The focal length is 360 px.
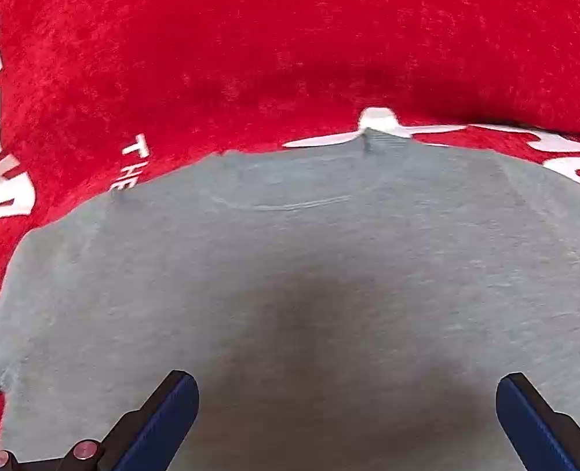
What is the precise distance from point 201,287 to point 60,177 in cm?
31.0

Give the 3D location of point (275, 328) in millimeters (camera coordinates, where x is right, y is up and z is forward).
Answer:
(-8, -47, 177)

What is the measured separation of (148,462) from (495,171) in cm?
28.1

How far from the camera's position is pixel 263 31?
0.262 m

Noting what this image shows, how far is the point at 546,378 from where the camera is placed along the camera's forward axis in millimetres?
129

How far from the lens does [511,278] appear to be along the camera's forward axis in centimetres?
17.4

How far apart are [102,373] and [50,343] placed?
0.055m

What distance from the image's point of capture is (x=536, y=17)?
0.727 ft

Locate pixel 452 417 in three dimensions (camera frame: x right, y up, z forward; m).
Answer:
(0.069, -0.079, 0.129)

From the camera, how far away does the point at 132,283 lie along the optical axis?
216mm

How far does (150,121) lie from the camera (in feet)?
1.089

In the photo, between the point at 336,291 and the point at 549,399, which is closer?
the point at 549,399

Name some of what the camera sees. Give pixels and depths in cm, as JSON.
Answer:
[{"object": "red sofa cover", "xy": [283, 20], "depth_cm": 25.6}, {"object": "small grey knit sweater", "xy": [342, 270], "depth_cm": 19.8}]

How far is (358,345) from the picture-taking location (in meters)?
0.163

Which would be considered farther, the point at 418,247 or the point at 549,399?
the point at 418,247

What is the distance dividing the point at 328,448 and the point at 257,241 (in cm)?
13.2

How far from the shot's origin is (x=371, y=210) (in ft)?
0.754

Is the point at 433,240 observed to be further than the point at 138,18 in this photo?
No
